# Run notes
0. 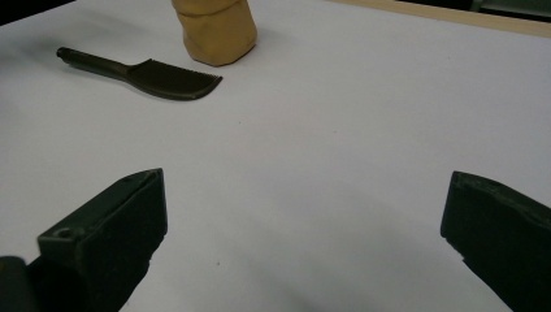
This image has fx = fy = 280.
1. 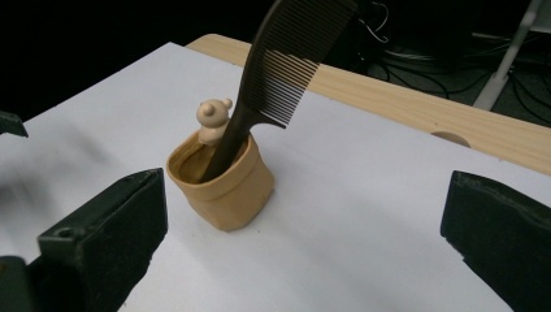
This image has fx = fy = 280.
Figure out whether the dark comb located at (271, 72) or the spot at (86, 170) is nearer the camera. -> The dark comb located at (271, 72) is nearer.
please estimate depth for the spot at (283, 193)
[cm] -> It's about 29.3 cm away.
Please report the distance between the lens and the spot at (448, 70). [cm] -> 146.6 cm or so.
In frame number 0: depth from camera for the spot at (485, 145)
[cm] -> The depth is 20.5 cm.
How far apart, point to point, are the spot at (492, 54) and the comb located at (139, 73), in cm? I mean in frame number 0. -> I get 37.1 cm.
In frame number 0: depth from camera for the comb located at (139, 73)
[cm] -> I'd estimate 31.2 cm.
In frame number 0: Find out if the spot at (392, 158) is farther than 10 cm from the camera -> yep
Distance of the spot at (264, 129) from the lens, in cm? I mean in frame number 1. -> Roughly 36.4 cm from the viewpoint.
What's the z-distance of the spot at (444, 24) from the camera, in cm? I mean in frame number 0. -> Roughly 33.7 cm.
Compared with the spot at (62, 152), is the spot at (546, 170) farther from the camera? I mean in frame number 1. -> nope
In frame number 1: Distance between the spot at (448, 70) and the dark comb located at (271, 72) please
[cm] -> 159.3 cm or so.
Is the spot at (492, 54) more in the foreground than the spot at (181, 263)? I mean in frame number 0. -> nope
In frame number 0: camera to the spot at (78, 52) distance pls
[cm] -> About 33.9 cm from the camera.
